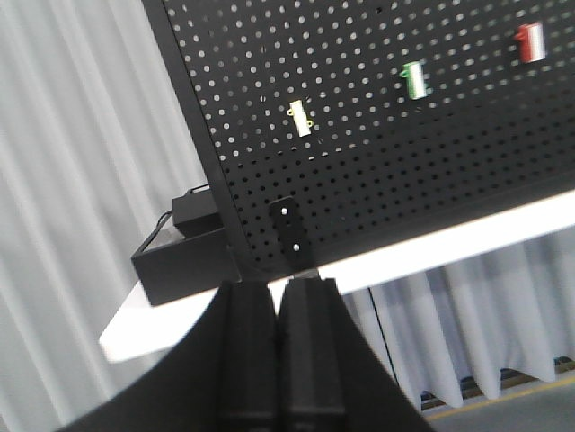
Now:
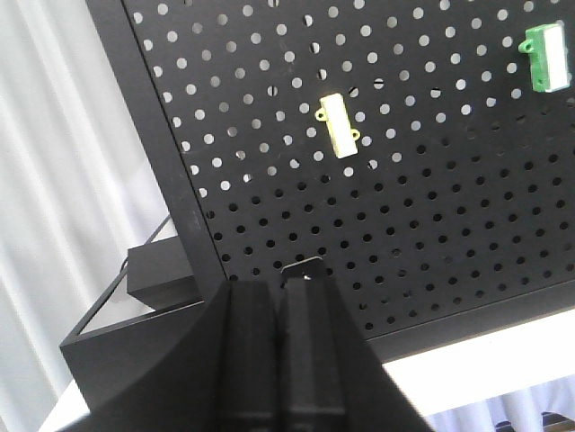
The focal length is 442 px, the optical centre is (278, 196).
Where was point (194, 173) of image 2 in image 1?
[218, 146]
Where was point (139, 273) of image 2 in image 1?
[181, 212]
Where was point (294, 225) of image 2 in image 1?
[276, 177]
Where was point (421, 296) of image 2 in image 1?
[352, 220]
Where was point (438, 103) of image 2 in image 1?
[357, 106]
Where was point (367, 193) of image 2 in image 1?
[318, 158]
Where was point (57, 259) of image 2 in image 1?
[89, 236]
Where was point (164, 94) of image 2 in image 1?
[202, 100]
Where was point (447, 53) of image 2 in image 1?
[360, 78]
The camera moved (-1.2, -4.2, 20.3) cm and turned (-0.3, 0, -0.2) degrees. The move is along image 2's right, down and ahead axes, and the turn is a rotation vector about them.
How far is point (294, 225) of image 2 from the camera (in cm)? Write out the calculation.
In image 1: (276, 177)
Lens distortion: small
Without the rotation = (276, 177) rotated by (0.3, 0, 0.2) degrees = (276, 175)
Disparity in y = 175 − 225 = -50 px
Pixels from centre = 175 − 196 = -21 px
Depth = (focal length × move down − pixels from centre × move ahead) ÷ disparity = (442 × (-4.2) − (-21) × 20.3) ÷ (-50) = (-1856.4 − (-426.3)) ÷ (-50) = -1430.1 ÷ (-50) = 28.6 cm
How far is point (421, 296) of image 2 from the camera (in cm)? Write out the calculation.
In image 1: (352, 220)
Lens distortion: small
Without the rotation = (352, 220) rotated by (0.3, 0, 0.2) degrees = (352, 218)
Disparity in y = 218 − 296 = -78 px
Pixels from centre = 218 − 196 = 22 px
Depth = (focal length × move down − pixels from centre × move ahead) ÷ disparity = (442 × (-4.2) − 22 × 20.3) ÷ (-78) = (-1856.4 − 446.6) ÷ (-78) = -2303 ÷ (-78) = 29.5 cm
